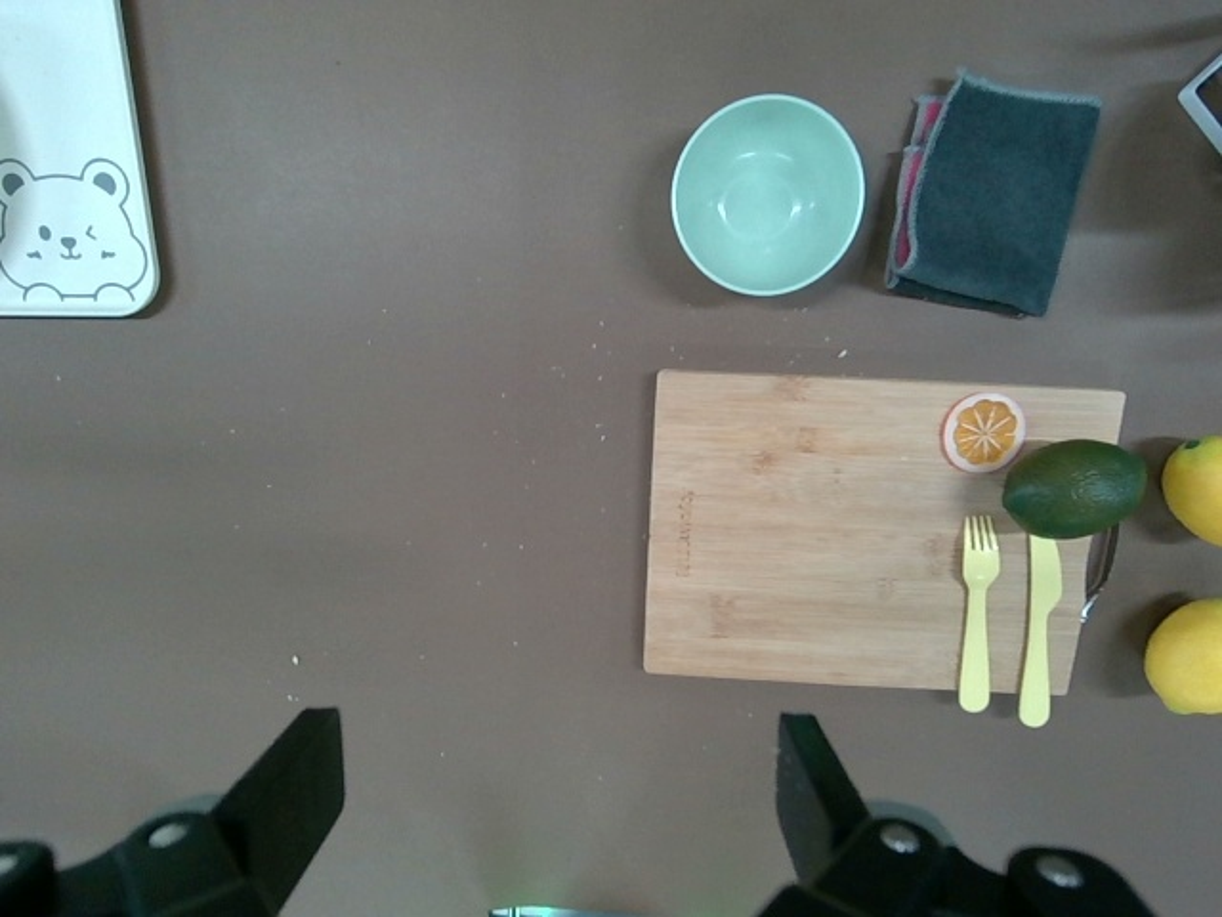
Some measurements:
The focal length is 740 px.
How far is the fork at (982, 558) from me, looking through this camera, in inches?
20.9
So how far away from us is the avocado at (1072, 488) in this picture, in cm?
47.1
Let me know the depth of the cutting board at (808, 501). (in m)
0.540
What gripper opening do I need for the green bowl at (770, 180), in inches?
4.7
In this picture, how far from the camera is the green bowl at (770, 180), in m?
0.489
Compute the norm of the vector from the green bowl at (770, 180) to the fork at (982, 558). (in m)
0.306
